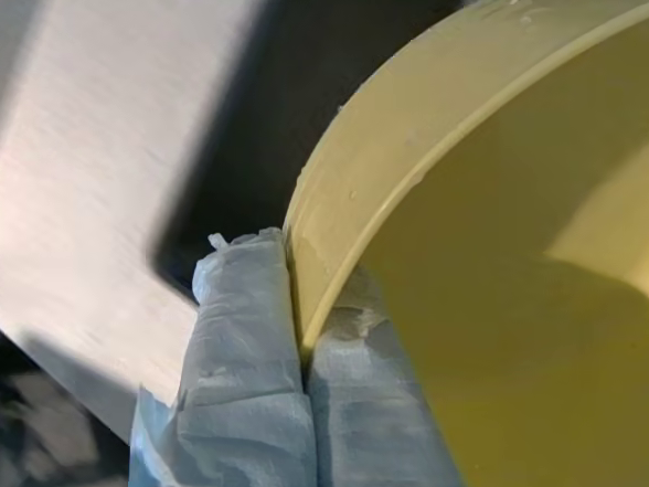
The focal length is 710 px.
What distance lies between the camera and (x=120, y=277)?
414mm

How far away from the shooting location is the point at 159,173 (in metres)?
0.41

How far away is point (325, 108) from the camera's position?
480mm

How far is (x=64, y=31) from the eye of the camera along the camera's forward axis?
0.44 metres

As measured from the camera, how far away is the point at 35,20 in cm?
44.1

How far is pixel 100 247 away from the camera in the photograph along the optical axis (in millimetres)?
421
